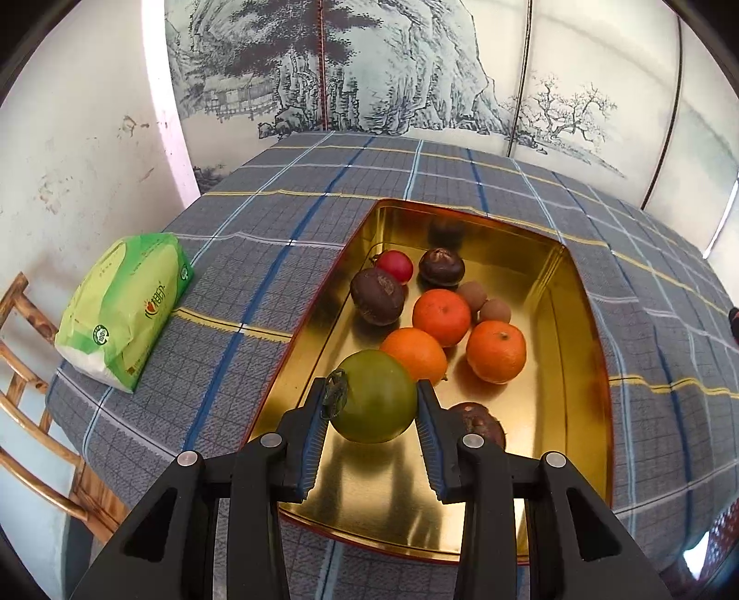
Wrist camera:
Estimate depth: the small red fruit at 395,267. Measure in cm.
Looks like 21.0 centimetres.

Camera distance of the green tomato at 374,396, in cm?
Maybe 10.4 centimetres.

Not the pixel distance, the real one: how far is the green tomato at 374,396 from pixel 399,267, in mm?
Close to 126 millimetres.

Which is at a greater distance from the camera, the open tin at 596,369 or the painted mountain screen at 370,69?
The painted mountain screen, I'd say.

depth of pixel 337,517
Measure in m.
Estimated at 0.121 metres.

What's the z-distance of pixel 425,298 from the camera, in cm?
18.1 centimetres.

